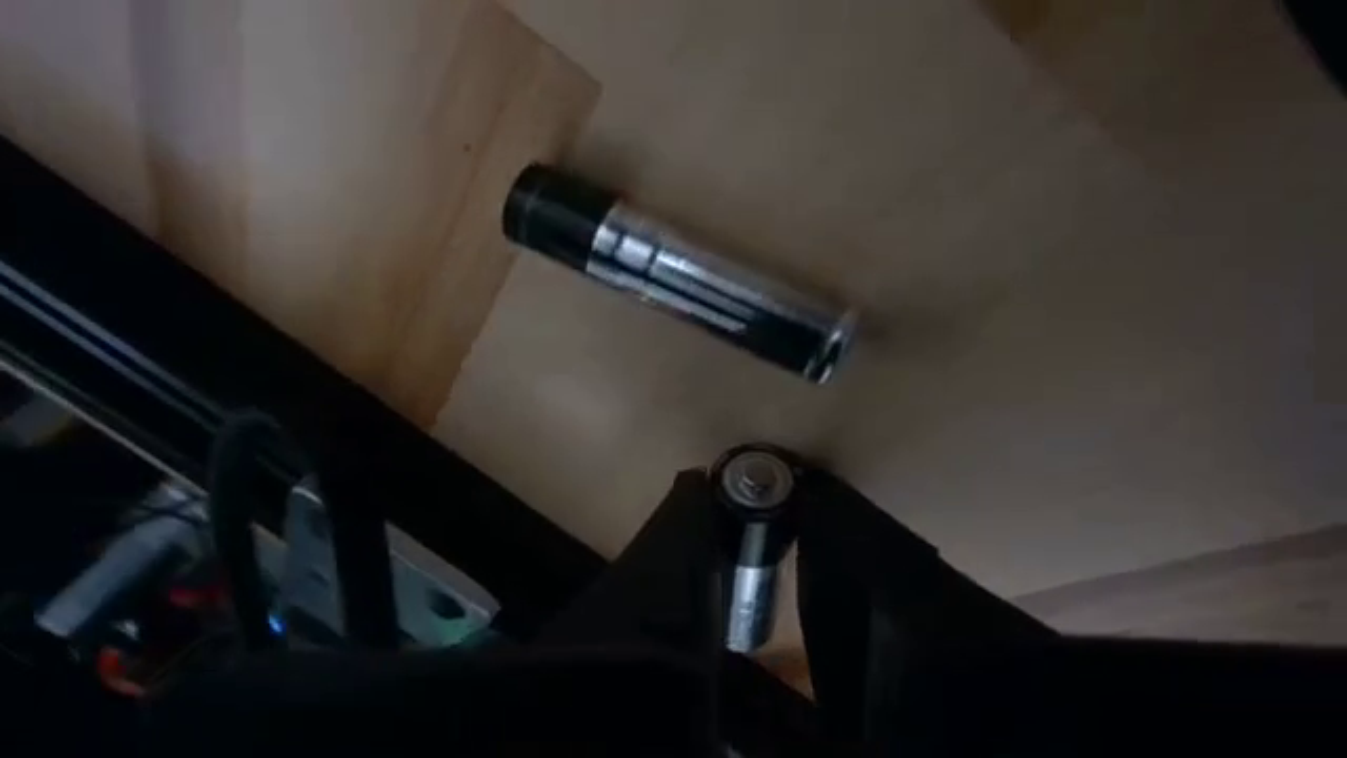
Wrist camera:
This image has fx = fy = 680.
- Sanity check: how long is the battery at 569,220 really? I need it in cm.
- 4.0cm
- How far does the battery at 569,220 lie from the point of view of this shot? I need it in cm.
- 7.2cm
